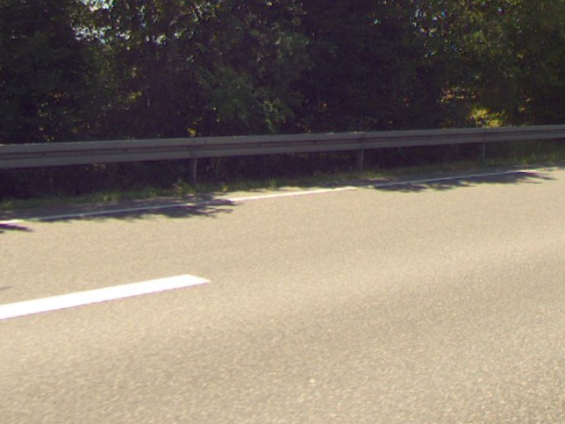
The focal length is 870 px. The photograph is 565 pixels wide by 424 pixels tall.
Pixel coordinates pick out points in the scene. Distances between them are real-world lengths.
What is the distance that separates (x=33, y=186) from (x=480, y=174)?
7792 mm

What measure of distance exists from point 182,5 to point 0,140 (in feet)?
14.6

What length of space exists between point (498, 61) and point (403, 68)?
4.20 m

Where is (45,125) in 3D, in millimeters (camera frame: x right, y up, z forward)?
(-3719, 1299, 13380)

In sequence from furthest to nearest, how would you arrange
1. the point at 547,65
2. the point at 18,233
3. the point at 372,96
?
the point at 547,65
the point at 372,96
the point at 18,233

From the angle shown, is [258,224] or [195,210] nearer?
[258,224]

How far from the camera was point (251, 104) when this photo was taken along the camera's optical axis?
51.8 feet

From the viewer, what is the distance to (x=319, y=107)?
17.9 m

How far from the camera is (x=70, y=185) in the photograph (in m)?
14.4

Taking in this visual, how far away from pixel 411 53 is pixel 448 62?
0.91 m

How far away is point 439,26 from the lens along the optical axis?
1920 centimetres

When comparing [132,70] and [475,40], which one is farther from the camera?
[475,40]

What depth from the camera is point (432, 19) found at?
66.0ft

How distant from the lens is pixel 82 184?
1401 cm

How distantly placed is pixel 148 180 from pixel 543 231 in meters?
7.62

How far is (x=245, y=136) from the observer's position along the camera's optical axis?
14.1m

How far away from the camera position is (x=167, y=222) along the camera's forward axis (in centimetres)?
980

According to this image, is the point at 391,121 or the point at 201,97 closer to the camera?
the point at 201,97

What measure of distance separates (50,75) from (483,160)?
31.4ft

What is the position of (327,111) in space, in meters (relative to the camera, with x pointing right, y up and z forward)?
(0.95, 2.06, 18.53)

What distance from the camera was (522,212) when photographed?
11042 mm

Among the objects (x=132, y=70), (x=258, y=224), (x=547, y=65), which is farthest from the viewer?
(x=547, y=65)

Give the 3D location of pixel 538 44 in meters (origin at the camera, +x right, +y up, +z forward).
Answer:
(6.35, 4.02, 21.77)
